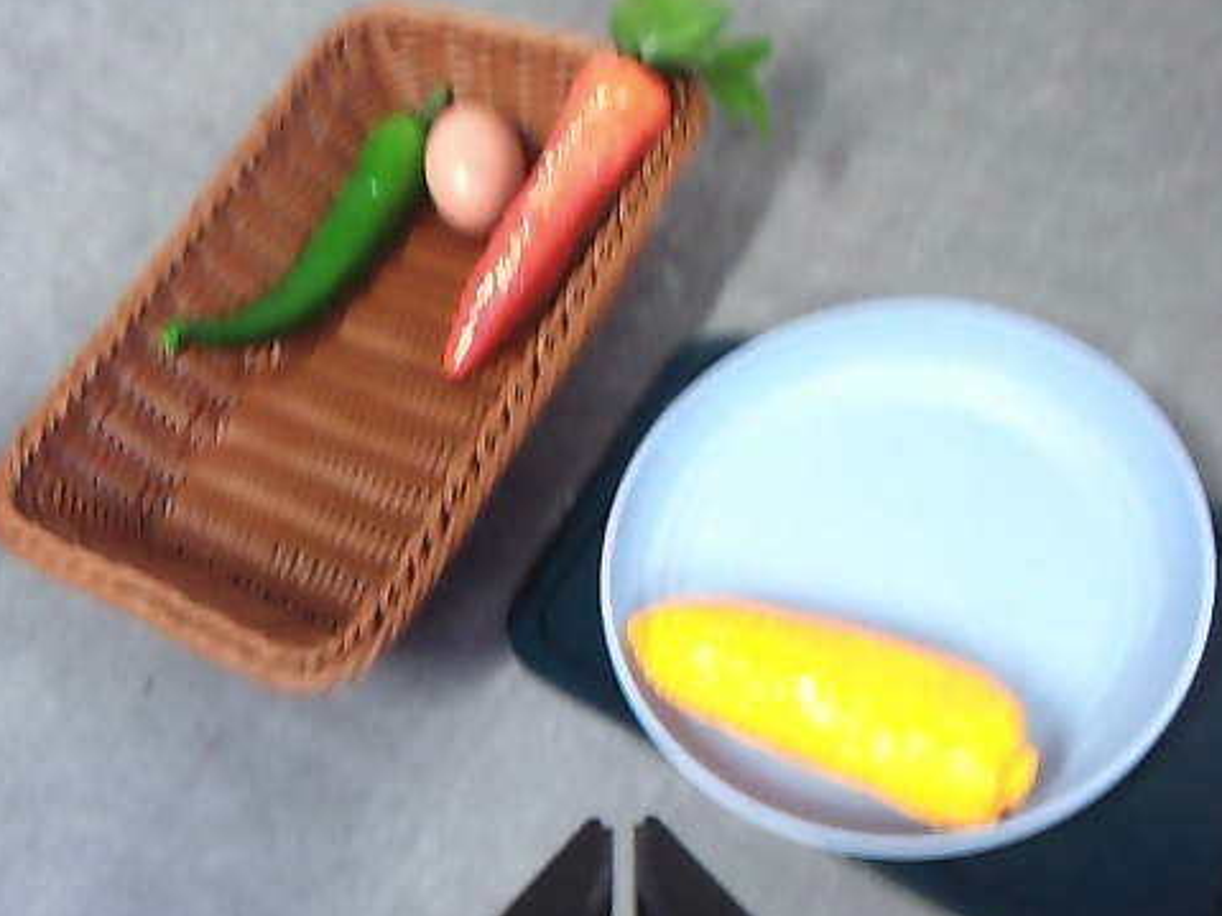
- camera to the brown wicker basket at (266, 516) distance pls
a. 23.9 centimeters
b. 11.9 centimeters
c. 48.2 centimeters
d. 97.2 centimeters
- c
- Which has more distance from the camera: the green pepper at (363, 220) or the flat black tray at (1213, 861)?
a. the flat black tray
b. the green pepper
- b
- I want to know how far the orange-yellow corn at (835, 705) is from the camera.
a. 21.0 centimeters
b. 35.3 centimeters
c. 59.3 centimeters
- b
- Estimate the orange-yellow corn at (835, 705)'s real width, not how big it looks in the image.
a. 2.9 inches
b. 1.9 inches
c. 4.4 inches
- b
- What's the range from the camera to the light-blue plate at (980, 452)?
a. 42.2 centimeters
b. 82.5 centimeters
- a
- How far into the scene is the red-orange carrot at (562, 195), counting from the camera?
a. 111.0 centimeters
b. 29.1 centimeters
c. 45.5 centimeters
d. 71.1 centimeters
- c
